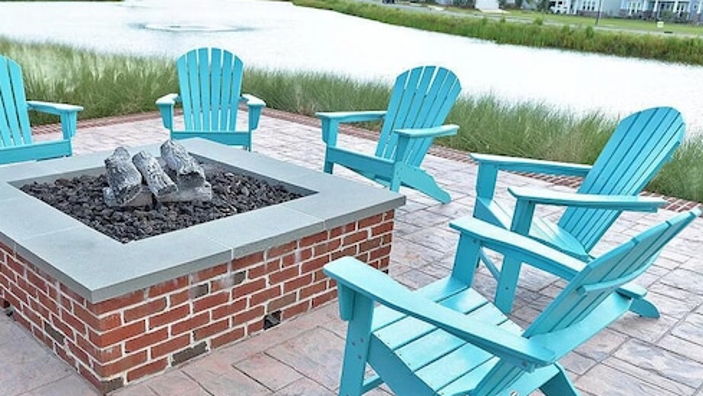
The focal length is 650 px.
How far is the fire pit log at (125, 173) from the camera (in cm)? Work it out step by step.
Endpoints: (123, 146), (123, 207)
True size ≈ 28.0 cm
Size in pixels = 207 - 146 = 61 px
Distance from the camera = focal length · true size / size in pixels = 650 · 28.0 / 61 = 298.4 cm
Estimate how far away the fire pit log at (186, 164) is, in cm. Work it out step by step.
Endpoints: (164, 141), (199, 187)
True size ≈ 27.2 cm
Size in pixels = √((199 - 164)² + (187 - 141)²) = 58 px
Distance from the camera = focal length · true size / size in pixels = 650 · 27.2 / 58 = 304.8 cm
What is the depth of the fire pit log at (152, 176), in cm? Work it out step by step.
Endpoints: (134, 154), (169, 201)
True size ≈ 26.9 cm
Size in pixels = √((169 - 134)² + (201 - 154)²) = 59 px
Distance from the camera = focal length · true size / size in pixels = 650 · 26.9 / 59 = 296.4 cm
